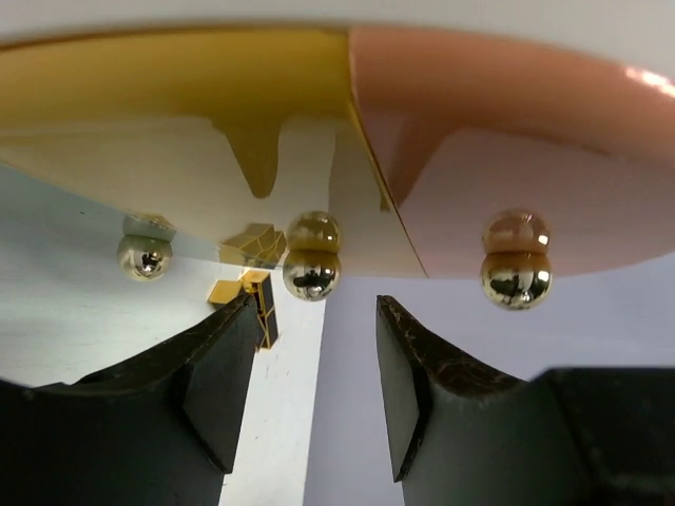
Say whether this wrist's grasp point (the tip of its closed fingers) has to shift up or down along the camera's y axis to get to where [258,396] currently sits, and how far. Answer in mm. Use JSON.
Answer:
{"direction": "down", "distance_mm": 132}

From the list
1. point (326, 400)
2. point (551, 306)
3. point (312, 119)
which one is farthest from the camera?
point (326, 400)

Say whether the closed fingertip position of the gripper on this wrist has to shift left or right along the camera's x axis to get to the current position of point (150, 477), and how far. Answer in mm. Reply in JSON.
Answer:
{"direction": "left", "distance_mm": 24}

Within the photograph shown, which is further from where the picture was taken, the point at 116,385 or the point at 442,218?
the point at 442,218

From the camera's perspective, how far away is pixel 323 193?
0.325 ft

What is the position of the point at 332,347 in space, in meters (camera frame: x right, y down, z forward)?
(0.005, 0.151, 0.692)

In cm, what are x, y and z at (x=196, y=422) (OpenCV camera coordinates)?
(-2.7, 3.4, 8.4)

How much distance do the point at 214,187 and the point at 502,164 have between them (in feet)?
0.210

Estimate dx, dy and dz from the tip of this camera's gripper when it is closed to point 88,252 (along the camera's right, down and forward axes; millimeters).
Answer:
(-125, -19, 72)

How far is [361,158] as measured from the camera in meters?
0.079

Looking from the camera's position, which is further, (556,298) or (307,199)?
(556,298)

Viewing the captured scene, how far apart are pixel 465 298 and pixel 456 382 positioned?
2.030 feet

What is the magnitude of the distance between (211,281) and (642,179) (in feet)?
1.005

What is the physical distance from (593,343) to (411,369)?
2.116 ft

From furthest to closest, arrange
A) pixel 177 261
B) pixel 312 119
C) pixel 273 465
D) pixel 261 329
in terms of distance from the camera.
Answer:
pixel 273 465 → pixel 261 329 → pixel 177 261 → pixel 312 119

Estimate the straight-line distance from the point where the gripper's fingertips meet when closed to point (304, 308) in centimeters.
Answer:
41.0

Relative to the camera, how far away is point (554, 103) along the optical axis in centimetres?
6.1

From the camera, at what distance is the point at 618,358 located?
587 millimetres

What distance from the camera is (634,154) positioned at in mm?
69

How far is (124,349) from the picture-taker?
25.1 centimetres

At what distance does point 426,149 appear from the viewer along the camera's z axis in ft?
0.241

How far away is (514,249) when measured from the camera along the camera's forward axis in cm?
13.3

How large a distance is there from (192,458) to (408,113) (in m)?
0.077

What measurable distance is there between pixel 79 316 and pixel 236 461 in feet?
0.817

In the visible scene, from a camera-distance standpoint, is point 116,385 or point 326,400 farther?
point 326,400

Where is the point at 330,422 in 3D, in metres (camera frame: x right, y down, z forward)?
(0.002, 0.268, 0.669)

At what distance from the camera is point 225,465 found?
106 mm
